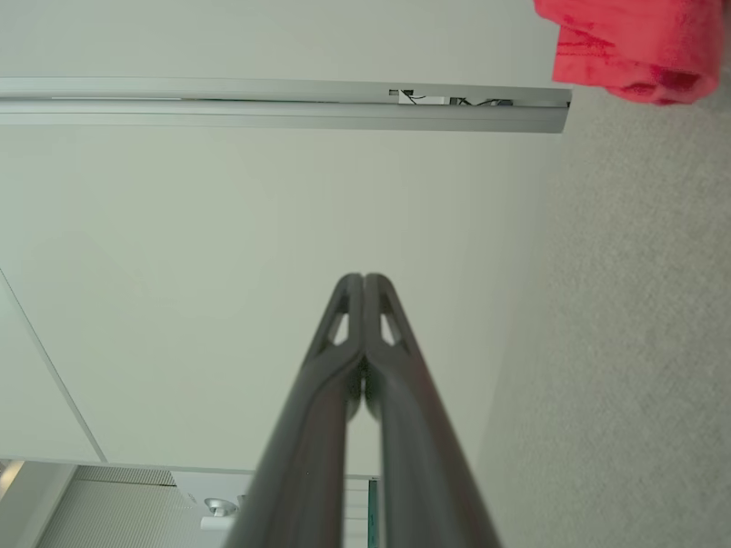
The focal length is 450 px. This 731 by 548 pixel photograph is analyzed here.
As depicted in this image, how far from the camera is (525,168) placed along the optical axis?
0.702 meters

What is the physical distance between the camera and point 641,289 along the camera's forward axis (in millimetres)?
233

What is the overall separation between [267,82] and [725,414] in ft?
2.112

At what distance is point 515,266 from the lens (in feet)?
2.667

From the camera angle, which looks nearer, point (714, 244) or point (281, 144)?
point (714, 244)

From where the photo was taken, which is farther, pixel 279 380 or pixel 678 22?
pixel 279 380

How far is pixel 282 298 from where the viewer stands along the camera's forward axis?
885 millimetres

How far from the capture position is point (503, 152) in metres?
0.688

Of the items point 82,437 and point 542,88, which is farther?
point 82,437

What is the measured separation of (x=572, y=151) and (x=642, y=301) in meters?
0.159

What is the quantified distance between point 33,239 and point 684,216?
99.3 cm

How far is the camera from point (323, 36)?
1.971 ft

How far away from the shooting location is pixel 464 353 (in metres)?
0.963

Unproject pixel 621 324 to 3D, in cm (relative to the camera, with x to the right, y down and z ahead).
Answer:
(14.6, 2.9, 25.3)

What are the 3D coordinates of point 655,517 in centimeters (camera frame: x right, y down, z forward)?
(14.3, 12.0, 21.7)

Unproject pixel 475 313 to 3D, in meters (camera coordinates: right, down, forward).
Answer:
(0.219, 0.077, 0.887)

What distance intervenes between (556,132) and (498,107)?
0.099m

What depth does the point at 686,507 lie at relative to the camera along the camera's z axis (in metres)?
0.196

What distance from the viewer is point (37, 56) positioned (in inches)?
25.01

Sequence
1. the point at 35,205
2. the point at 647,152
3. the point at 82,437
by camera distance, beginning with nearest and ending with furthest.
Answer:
the point at 647,152
the point at 35,205
the point at 82,437

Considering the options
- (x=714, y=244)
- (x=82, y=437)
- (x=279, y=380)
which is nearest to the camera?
(x=714, y=244)

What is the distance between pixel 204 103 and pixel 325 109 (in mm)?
184

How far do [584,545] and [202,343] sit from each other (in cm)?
84.2
